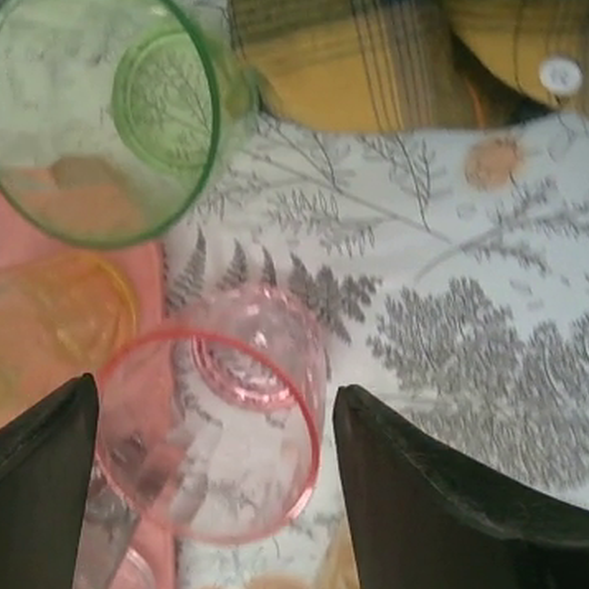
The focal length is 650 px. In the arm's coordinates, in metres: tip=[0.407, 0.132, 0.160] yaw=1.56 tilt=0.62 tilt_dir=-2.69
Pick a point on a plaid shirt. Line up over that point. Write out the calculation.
Plaid shirt: pixel (375, 25)
Going straight down, the gripper lands at: (322, 253)
Gap right in the picture ≈ 0.022 m
Gap up in the picture ≈ 0.085 m
Picture right, in the arm's axes = (cos(yaw), sin(yaw)) = (cos(1.56), sin(1.56)) = (0.011, 1.000)
Picture up, in the arm's axes = (-sin(yaw), cos(yaw)) = (-1.000, 0.011)
Move = gap right * picture right + gap up * picture up = 0.022 * (0.011, 1.000) + 0.085 * (-1.000, 0.011) = (-0.085, 0.023) m
Goal = tip + move = (0.407, 0.132) + (-0.085, 0.023) = (0.322, 0.155) m
Length of the move = sqrt((-0.085)^2 + 0.023^2) = 0.088 m
Already lined up (within 0.02 m)? 0.088 >= 0.02, so no
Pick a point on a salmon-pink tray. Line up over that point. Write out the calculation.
Salmon-pink tray: pixel (5, 240)
Going straight down, the gripper lands at: (322, 253)
Gap right in the picture ≈ -0.156 m
Gap up in the picture ≈ -0.004 m
Picture right, in the arm's axes = (cos(yaw), sin(yaw)) = (cos(1.56), sin(1.56)) = (0.011, 1.000)
Picture up, in the arm's axes = (-sin(yaw), cos(yaw)) = (-1.000, 0.011)
Move = gap right * picture right + gap up * picture up = -0.156 * (0.011, 1.000) + (-0.004) * (-1.000, 0.011) = (0.002, -0.156) m
Goal = tip + move = (0.407, 0.132) + (0.002, -0.156) = (0.409, -0.024) m
Length of the move = sqrt(0.002^2 + (-0.156)^2) = 0.156 m
Already lined up (within 0.02 m)? 0.156 >= 0.02, so no
